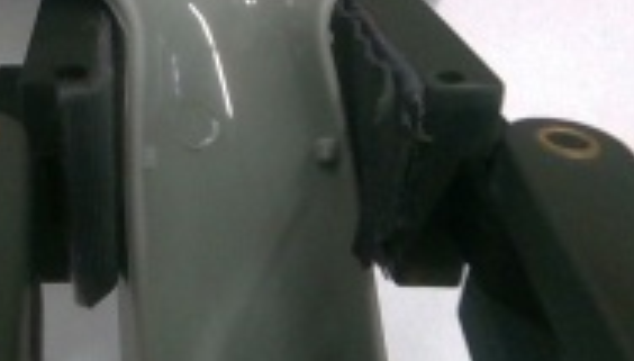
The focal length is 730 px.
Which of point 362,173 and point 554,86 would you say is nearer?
point 362,173

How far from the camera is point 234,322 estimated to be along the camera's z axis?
84mm

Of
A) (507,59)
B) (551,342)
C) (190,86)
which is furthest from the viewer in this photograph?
(507,59)

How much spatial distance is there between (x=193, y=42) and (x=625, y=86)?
127 millimetres

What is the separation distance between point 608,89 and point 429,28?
105 millimetres

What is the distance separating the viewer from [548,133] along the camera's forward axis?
8.3 cm

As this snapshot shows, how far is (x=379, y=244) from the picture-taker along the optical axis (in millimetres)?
87

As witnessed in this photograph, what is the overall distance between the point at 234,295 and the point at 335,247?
0.013 metres

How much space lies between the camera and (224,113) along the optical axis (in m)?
0.091

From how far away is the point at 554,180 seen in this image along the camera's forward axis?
0.076 metres

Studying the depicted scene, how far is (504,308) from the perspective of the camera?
0.080 meters

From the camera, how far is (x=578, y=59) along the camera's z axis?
0.590 feet

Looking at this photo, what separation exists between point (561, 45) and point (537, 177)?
11.2 cm

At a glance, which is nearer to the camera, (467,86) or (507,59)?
(467,86)

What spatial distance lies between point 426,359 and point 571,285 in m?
0.087

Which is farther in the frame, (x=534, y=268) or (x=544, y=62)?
(x=544, y=62)

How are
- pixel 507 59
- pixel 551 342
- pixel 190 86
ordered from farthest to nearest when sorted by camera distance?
pixel 507 59, pixel 190 86, pixel 551 342

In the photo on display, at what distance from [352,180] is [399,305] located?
0.201 feet

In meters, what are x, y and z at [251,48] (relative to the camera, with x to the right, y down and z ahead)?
(-0.009, -0.017, 0.095)

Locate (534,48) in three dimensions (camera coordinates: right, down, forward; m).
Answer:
(0.048, -0.030, 0.174)

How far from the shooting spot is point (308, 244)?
0.290ft

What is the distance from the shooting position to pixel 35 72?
0.243ft

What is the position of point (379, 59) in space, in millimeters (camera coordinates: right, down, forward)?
(7, -14, 87)
